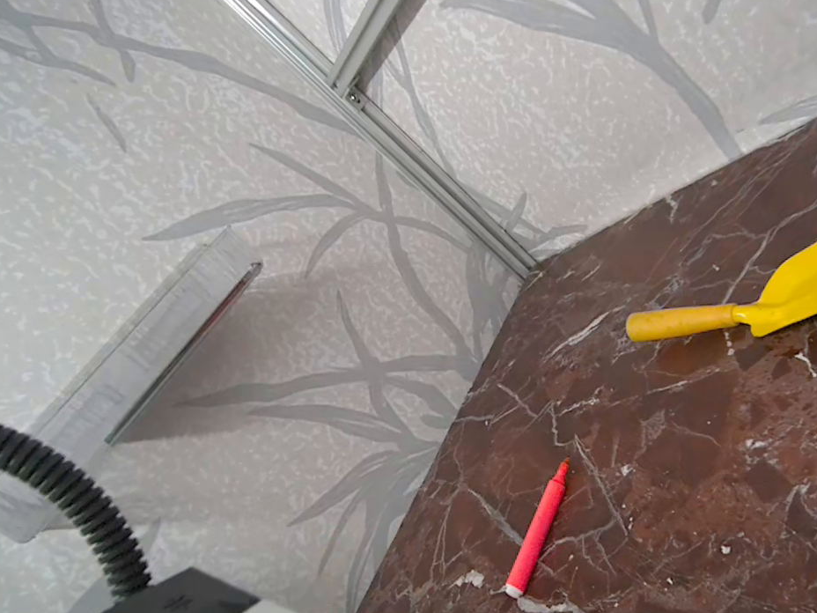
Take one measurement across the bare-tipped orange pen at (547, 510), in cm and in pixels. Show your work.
True size ≈ 11.9 cm
Endpoints: (512, 596), (567, 462)
Size in the image = √((567 − 512)² + (596 − 462)²) = 145 px
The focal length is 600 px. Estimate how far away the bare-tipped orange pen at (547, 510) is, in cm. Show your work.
Depth = focal length × true size / size in the image = 600 × 11.9 / 145 = 49.2 cm
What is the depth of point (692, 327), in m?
0.499
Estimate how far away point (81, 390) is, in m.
0.580
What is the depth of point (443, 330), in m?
0.921
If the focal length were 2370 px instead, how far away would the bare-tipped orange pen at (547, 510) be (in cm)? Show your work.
Depth = focal length × true size / size in the image = 2370 × 11.9 / 145 = 194.5 cm
